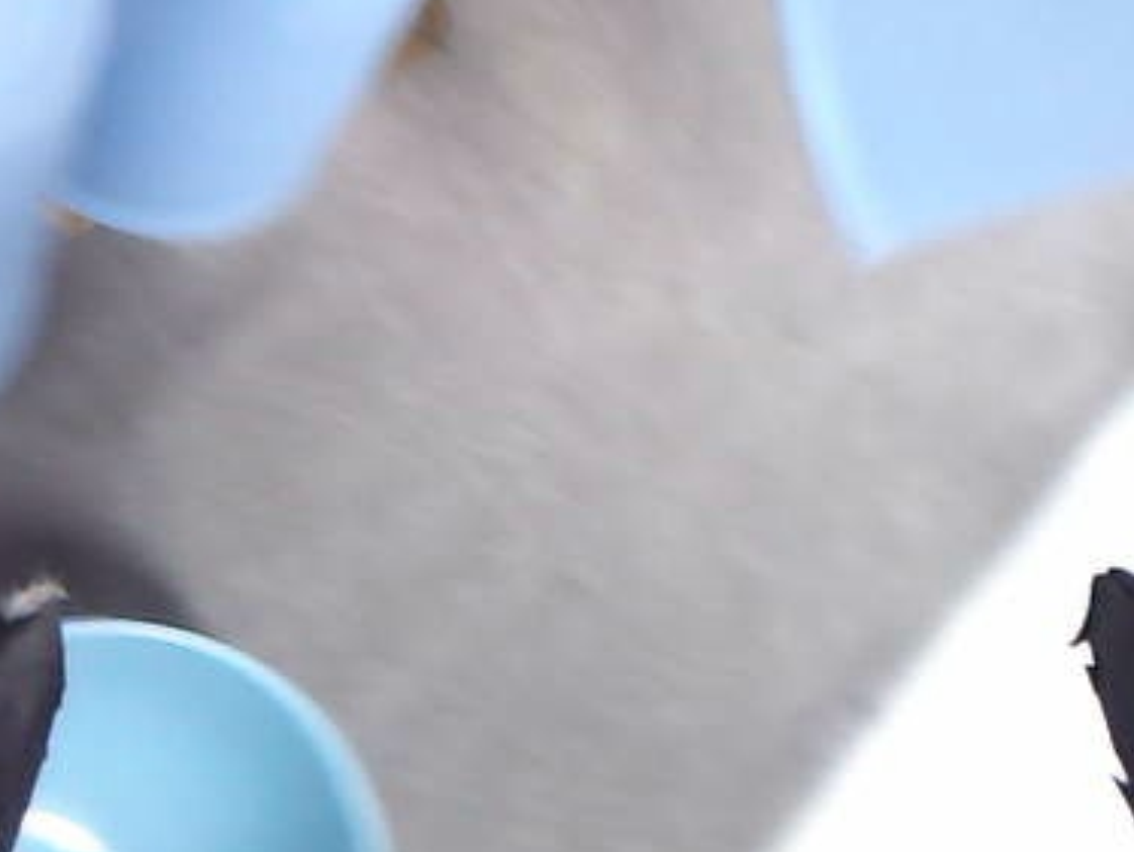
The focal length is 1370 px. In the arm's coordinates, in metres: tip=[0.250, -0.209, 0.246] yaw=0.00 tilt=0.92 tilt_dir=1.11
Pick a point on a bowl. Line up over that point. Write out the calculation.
Bowl: at (195, 838)
Spot straight below the gripper: (81, 805)
Gap right in the image ≈ 0.023 m
Gap up in the image ≈ -0.006 m
Image right, in the arm's axes = (cos(yaw), sin(yaw)) = (cos(0.00), sin(0.00)) = (1.000, 0.000)
Image up, in the arm's axes = (-sin(yaw), cos(yaw)) = (0.000, 1.000)
Move = gap right * image right + gap up * image up = 0.023 * (1.000, 0.000) + (-0.006) * (0.000, 1.000) = (0.023, -0.006) m
New position = tip + move = (0.250, -0.209) + (0.023, -0.006) = (0.273, -0.215) m
Distance to move = sqrt(0.023^2 + (-0.006)^2) = 0.024 m
Lined up already (within 0.02 m)? 0.024 >= 0.02, so no
